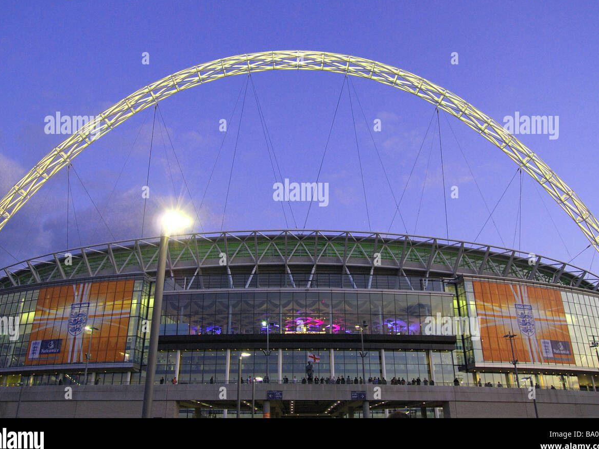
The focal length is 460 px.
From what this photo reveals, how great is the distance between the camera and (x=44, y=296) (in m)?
65.6

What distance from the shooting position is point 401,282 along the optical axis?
2672 inches

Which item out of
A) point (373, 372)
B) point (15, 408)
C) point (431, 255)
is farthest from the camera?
point (431, 255)

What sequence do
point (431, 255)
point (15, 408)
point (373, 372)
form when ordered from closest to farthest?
point (15, 408)
point (373, 372)
point (431, 255)

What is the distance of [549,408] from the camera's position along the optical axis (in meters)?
48.2

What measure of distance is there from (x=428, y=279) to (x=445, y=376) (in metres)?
13.7

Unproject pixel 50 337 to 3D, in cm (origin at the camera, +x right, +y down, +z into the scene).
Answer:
(-3312, 1498, 6220)

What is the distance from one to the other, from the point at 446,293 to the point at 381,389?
2370 cm

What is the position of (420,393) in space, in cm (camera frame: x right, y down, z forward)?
(1209, 1684, 4663)

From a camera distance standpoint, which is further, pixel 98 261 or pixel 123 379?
pixel 98 261

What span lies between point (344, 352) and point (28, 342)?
1667 inches

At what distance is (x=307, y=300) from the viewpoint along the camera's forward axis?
62.6 meters

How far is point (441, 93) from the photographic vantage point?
59.0m

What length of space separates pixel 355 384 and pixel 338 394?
1968 millimetres

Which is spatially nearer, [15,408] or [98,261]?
[15,408]

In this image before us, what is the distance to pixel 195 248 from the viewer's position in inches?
2758

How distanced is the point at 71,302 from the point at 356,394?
41.3 metres

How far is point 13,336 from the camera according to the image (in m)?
64.6

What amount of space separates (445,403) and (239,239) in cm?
3872

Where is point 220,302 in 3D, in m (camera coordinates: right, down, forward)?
(-10.64, 10.54, 62.93)

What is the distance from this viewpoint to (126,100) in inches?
2309

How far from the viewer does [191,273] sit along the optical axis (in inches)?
2926

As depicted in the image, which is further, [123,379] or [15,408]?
[123,379]
